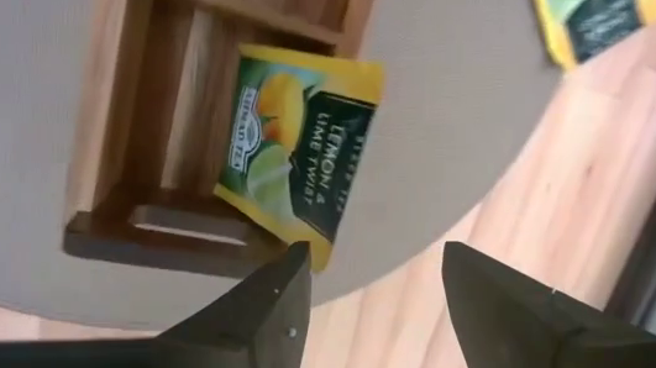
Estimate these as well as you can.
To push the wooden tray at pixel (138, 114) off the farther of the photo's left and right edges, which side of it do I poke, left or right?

Left

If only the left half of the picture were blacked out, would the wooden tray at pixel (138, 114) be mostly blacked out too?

Yes

